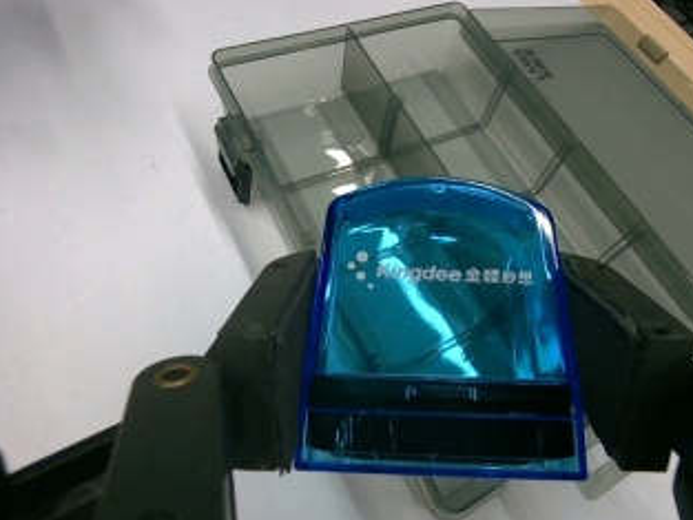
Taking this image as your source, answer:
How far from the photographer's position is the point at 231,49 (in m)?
0.205

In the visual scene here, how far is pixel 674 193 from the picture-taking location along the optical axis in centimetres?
24.4

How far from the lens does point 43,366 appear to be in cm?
18.4

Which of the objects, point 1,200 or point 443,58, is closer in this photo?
point 1,200

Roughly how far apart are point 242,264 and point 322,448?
0.470ft

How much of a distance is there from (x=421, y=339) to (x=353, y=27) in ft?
0.627

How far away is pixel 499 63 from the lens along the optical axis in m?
0.227

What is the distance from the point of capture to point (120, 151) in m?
0.229

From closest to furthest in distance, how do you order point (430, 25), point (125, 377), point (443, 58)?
point (125, 377) < point (430, 25) < point (443, 58)

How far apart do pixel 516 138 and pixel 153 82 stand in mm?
187

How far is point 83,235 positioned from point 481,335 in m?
0.186

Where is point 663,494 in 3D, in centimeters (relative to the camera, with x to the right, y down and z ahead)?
(12.3, 9.2, 17.5)

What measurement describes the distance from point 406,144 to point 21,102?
0.591 ft

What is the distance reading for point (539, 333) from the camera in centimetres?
7.6

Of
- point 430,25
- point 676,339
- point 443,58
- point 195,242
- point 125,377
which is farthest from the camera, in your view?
point 443,58

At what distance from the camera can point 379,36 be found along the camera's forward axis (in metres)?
0.233

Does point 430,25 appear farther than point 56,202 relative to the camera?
Yes

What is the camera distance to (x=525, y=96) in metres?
0.219

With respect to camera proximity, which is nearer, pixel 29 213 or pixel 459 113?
pixel 29 213

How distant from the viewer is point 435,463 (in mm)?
69

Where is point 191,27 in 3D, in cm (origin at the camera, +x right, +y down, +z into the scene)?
(-8.4, -12.8, 27.2)

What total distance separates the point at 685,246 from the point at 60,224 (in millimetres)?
291

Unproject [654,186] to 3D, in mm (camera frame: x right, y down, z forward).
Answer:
(167, -40, 245)
